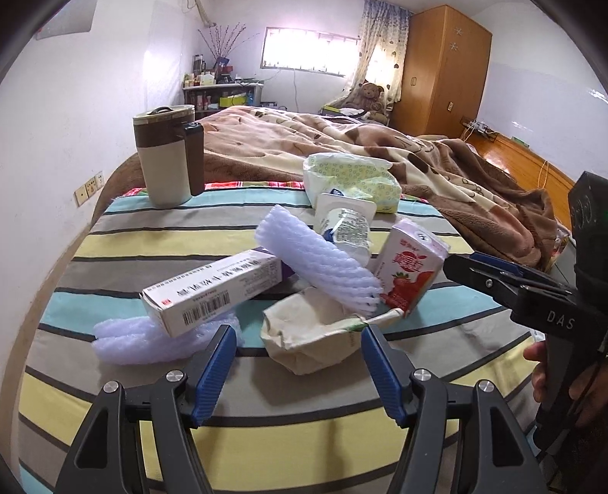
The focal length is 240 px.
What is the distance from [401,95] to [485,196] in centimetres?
185.2

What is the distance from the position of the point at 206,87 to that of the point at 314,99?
1.12 meters

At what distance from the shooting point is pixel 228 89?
71.68 inches

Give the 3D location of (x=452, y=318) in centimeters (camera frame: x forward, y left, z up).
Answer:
(20.0, -15.3, -6.9)

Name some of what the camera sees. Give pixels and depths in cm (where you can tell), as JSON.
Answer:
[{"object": "crumpled beige paper bag", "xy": [314, 343], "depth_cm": 12.8}, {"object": "plastic cup", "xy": [345, 228], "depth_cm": 21.3}, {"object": "striped tablecloth", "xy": [73, 364]}, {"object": "tissue pack", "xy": [353, 178], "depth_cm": 32.7}, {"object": "long medicine box", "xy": [211, 293], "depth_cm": 13.3}, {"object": "white foam net", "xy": [318, 266]}]

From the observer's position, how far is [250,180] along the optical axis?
1.546ft

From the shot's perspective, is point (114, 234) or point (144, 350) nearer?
point (144, 350)

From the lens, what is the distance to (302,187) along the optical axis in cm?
37.2

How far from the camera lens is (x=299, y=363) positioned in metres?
0.13

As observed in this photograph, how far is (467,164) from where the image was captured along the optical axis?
905 mm

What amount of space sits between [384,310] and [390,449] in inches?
4.74

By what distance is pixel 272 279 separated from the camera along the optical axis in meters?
0.18

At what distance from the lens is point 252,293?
16.4 cm

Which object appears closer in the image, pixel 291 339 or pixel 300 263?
pixel 291 339

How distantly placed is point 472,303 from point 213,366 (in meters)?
0.27

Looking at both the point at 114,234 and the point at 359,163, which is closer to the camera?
the point at 114,234

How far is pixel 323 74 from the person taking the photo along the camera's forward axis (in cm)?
201.9

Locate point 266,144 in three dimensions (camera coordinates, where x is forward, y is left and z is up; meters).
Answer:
(0.684, 0.115, 0.321)
